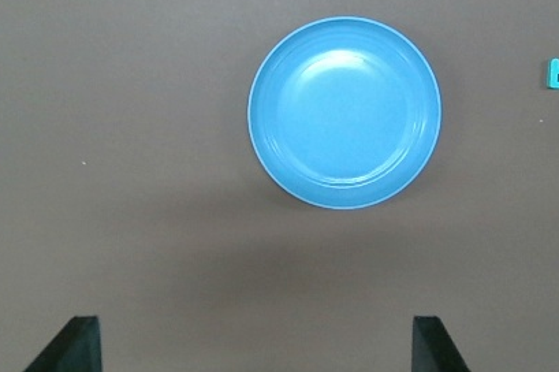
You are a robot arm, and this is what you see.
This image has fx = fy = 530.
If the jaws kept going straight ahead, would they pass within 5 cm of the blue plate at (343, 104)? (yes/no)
No
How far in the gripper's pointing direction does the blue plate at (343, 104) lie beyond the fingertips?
39.8 cm
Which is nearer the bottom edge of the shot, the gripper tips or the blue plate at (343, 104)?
The gripper tips
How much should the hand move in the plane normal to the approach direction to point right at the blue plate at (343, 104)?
6.5 cm to the right, then 5.2 cm up
